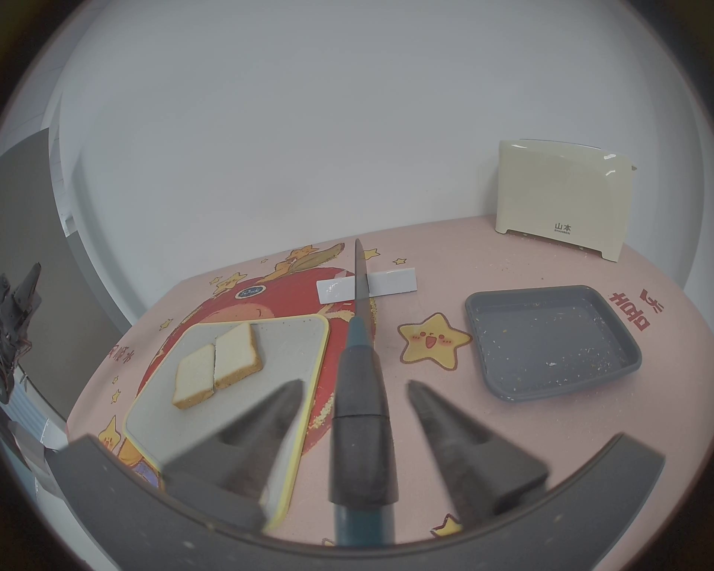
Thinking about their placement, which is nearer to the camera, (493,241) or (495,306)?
(495,306)

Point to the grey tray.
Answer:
(555, 341)

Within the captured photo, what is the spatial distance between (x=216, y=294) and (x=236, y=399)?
28.5 cm

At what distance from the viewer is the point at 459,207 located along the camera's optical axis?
37.5cm

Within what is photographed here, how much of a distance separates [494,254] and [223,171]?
56.1 cm

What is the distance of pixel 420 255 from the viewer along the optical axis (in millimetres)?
284

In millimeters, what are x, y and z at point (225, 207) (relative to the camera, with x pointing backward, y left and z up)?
(-395, 320, 192)

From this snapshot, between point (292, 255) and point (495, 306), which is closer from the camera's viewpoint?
point (495, 306)

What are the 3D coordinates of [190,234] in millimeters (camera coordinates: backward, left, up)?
(-430, 471, 148)

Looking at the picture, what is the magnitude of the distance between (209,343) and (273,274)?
17.6cm

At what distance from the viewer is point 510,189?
240mm

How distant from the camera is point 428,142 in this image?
12.24 inches

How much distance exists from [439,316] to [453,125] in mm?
377

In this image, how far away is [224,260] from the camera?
47.3cm

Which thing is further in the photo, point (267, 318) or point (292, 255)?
point (292, 255)

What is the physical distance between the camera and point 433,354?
144mm

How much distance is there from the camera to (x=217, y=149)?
1.051ft

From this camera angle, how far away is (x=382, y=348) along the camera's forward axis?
16.1 centimetres
